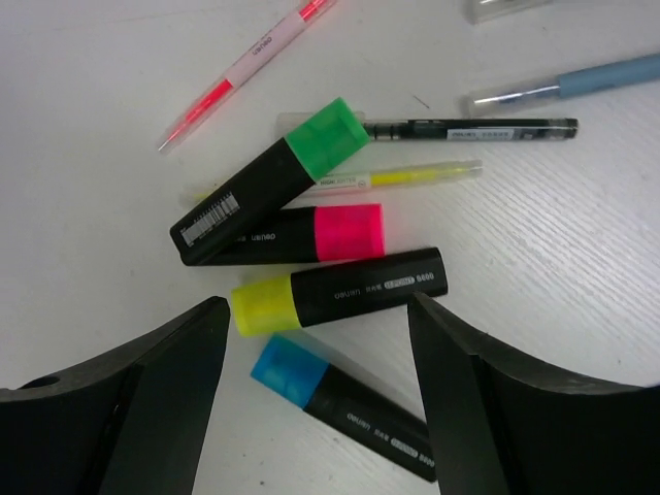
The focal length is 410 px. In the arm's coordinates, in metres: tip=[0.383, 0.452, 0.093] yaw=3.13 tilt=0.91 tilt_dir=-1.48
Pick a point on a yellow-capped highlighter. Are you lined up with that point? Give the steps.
Yellow-capped highlighter: at (339, 294)
Where the gripper would land if lowered straight down: (334, 293)
Offset right in the image ≈ 0.003 m
Offset up in the image ≈ 0.000 m
Image right, in the arm's axes = (cos(yaw), sin(yaw)) = (cos(3.13), sin(3.13)) = (-1.000, 0.012)
Image up, in the arm's axes = (-sin(yaw), cos(yaw)) = (-0.012, -1.000)
Move = offset right × image right + offset up × image up = 0.003 × (-1.000, 0.012) + 0.000 × (-0.012, -1.000) = (-0.003, 0.000) m
Target = tip + move = (0.383, 0.452) + (-0.003, 0.000) = (0.380, 0.452) m
Distance to move = √((-0.003)² + 0.000²) = 0.003 m
Lined up (within 0.02 m)? 0.003 < 0.02, so yes
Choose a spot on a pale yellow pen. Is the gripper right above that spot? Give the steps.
Pale yellow pen: at (414, 176)
Where the gripper would land if lowered straight down: (334, 293)
Offset right in the image ≈ 0.038 m
Offset up in the image ≈ 0.056 m
Image right, in the arm's axes = (cos(yaw), sin(yaw)) = (cos(3.13), sin(3.13)) = (-1.000, 0.012)
Image up, in the arm's axes = (-sin(yaw), cos(yaw)) = (-0.012, -1.000)
Move = offset right × image right + offset up × image up = 0.038 × (-1.000, 0.012) + 0.056 × (-0.012, -1.000) = (-0.039, -0.056) m
Target = tip + move = (0.383, 0.452) + (-0.039, -0.056) = (0.344, 0.396) m
Distance to move = √((-0.039)² + (-0.056)²) = 0.068 m
Lined up (within 0.02 m)? 0.068 ≥ 0.02, so no
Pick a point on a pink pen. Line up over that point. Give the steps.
Pink pen: at (248, 57)
Where the gripper would land if lowered straight down: (334, 293)
Offset right in the image ≈ -0.044 m
Offset up in the image ≈ 0.121 m
Image right, in the arm's axes = (cos(yaw), sin(yaw)) = (cos(3.13), sin(3.13)) = (-1.000, 0.012)
Image up, in the arm's axes = (-sin(yaw), cos(yaw)) = (-0.012, -1.000)
Move = offset right × image right + offset up × image up = -0.044 × (-1.000, 0.012) + 0.121 × (-0.012, -1.000) = (0.043, -0.122) m
Target = tip + move = (0.383, 0.452) + (0.043, -0.122) = (0.426, 0.330) m
Distance to move = √(0.043² + (-0.122)²) = 0.129 m
Lined up before the move (within 0.02 m)? 0.129 ≥ 0.02, so no
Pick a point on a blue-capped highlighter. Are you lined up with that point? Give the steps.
Blue-capped highlighter: at (339, 402)
Where the gripper would land if lowered straight down: (334, 293)
Offset right in the image ≈ 0.002 m
Offset up in the image ≈ -0.052 m
Image right, in the arm's axes = (cos(yaw), sin(yaw)) = (cos(3.13), sin(3.13)) = (-1.000, 0.012)
Image up, in the arm's axes = (-sin(yaw), cos(yaw)) = (-0.012, -1.000)
Move = offset right × image right + offset up × image up = 0.002 × (-1.000, 0.012) + (-0.052) × (-0.012, -1.000) = (-0.001, 0.052) m
Target = tip + move = (0.383, 0.452) + (-0.001, 0.052) = (0.382, 0.504) m
Distance to move = √((-0.001)² + 0.052²) = 0.052 m
Lined up (within 0.02 m)? 0.052 ≥ 0.02, so no
